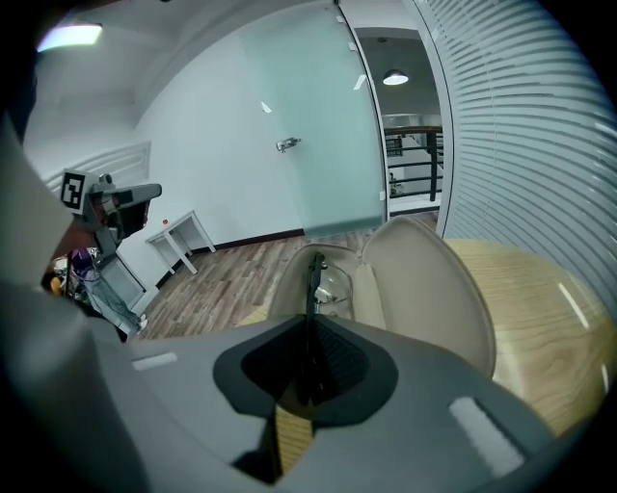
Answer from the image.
Point to a small white desk, then give the depth in m. Format: JSON
Answer: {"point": [175, 246], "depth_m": 1.49}
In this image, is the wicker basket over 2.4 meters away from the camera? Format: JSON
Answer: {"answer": null}
